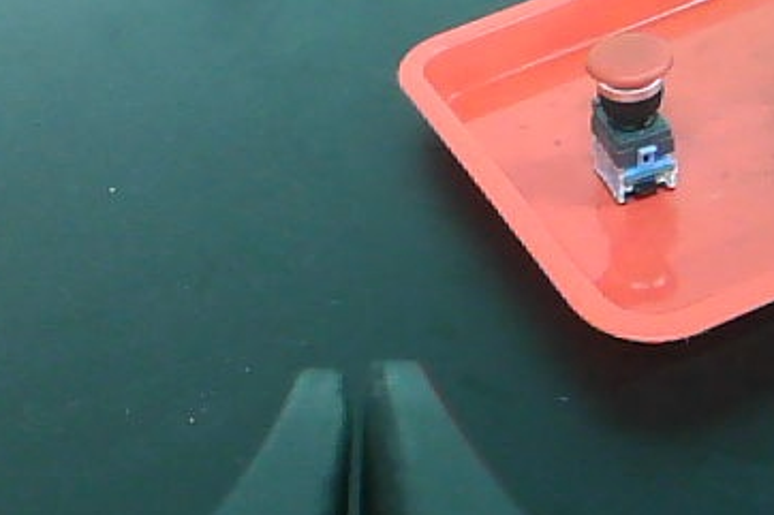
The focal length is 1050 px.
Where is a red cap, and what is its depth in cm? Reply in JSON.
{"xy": [627, 60], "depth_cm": 47.7}
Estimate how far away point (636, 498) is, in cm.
39.6
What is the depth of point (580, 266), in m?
0.49
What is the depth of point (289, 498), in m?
0.09
